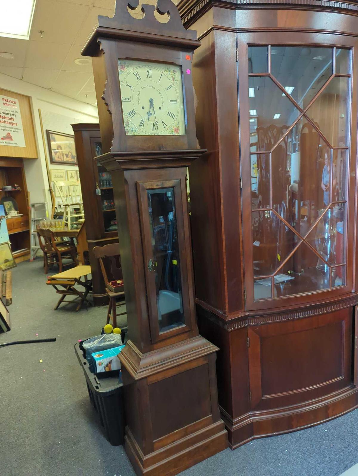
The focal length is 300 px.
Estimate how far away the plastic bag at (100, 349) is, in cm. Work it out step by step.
Edges: (80, 345), (123, 345)
Real size ≈ 28.3 cm
Size in pixels = 123 - 80 = 43 px
Distance from the camera = focal length × real size / size in pixels = 300 × 28.3 / 43 = 197.4 cm
